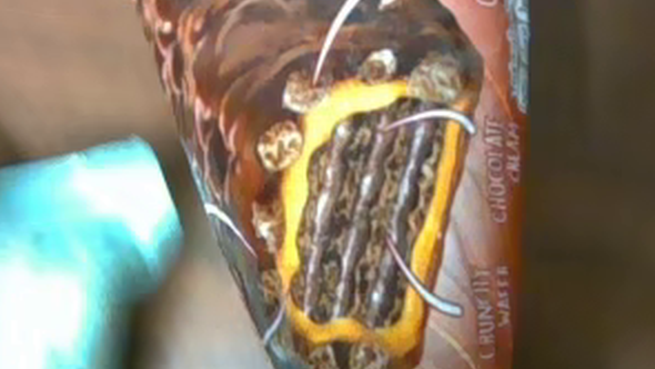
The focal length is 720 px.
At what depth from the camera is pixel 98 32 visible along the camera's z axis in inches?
5.81

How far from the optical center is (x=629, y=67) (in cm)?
13.0

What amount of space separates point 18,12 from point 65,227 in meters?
0.050

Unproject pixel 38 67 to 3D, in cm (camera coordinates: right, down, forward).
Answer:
(-5.5, -2.2, 14.9)

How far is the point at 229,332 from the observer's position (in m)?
0.136

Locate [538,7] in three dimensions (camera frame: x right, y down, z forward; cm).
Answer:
(3.9, -3.2, 13.4)

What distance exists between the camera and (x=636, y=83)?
129mm

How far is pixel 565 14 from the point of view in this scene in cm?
13.3

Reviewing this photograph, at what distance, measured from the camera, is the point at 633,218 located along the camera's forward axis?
0.126m

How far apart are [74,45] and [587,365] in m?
0.115

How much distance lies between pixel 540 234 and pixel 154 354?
0.249 feet

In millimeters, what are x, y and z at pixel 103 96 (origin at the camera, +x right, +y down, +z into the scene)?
(-43, -16, 146)

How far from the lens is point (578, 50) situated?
0.132 metres

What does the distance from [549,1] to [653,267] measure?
5.3 centimetres

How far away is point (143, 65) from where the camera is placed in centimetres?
14.5

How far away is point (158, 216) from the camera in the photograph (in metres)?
0.128
